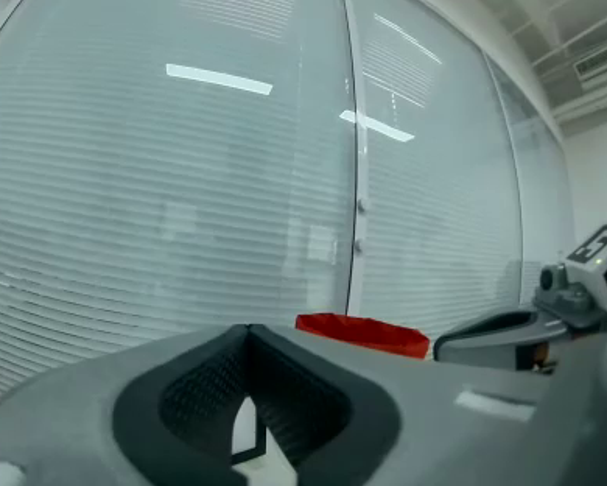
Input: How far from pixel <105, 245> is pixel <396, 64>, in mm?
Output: About 997 millimetres apart.
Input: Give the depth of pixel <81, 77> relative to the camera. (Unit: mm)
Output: It's about 287 millimetres away.
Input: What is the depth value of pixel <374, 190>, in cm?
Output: The camera is 59.3 centimetres from pixel <374, 190>.
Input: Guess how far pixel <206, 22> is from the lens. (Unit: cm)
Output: 40.7 centimetres, roughly.
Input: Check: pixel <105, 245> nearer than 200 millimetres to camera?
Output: Nope.
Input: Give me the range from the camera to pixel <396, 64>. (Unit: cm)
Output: About 67.6 centimetres from the camera.
